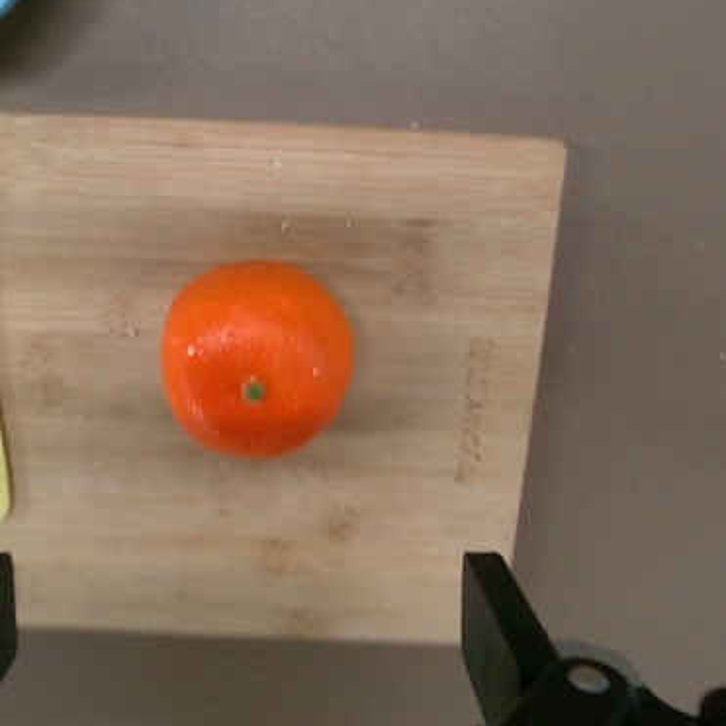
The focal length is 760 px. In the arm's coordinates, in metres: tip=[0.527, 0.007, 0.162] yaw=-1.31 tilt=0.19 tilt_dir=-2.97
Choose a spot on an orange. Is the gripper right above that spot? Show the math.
Orange: at (257, 351)
Spot straight below the gripper: (263, 373)
Error right in the picture ≈ -0.002 m
Error up in the picture ≈ 0.008 m
Picture right, in the arm's axes = (cos(yaw), sin(yaw)) = (cos(-1.31), sin(-1.31)) = (0.258, -0.966)
Picture up, in the arm's axes = (-sin(yaw), cos(yaw)) = (0.966, 0.258)
Move = error right * picture right + error up * picture up = -0.002 * (0.258, -0.966) + 0.008 * (0.966, 0.258) = (0.007, 0.004) m
Goal = tip + move = (0.527, 0.007) + (0.007, 0.004) = (0.534, 0.011) m
Length of the move = sqrt(0.007^2 + 0.004^2) = 0.008 m
Lined up (within 0.02 m)? 0.008 < 0.02, so yes
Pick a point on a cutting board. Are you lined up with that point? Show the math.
Cutting board: at (136, 529)
Spot straight below the gripper: (263, 373)
Error right in the picture ≈ -0.064 m
Error up in the picture ≈ -0.098 m
Picture right, in the arm's axes = (cos(yaw), sin(yaw)) = (cos(-1.31), sin(-1.31)) = (0.258, -0.966)
Picture up, in the arm's axes = (-sin(yaw), cos(yaw)) = (0.966, 0.258)
Move = error right * picture right + error up * picture up = -0.064 * (0.258, -0.966) + (-0.098) * (0.966, 0.258) = (-0.111, 0.037) m
Goal = tip + move = (0.527, 0.007) + (-0.111, 0.037) = (0.416, 0.044) m
Length of the move = sqrt((-0.111)^2 + 0.037^2) = 0.117 m
Lined up (within 0.02 m)? 0.117 >= 0.02, so no
